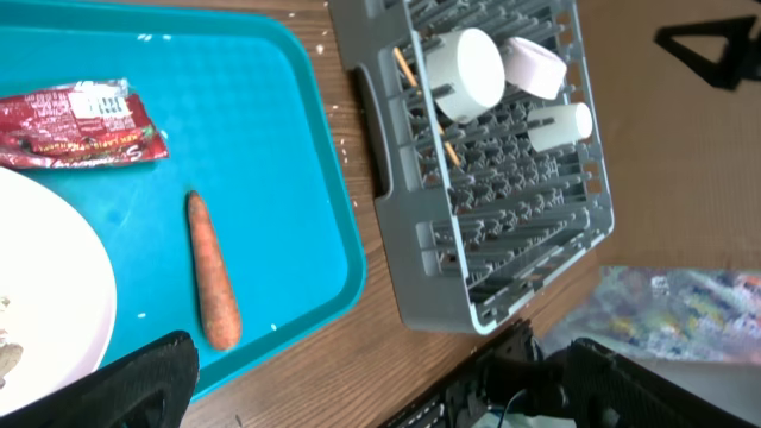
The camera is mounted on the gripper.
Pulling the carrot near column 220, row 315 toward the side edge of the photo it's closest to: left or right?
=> left
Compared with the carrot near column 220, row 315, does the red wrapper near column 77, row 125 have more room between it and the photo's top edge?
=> no
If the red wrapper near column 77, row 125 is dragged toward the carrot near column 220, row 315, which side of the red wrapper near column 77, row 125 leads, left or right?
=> right
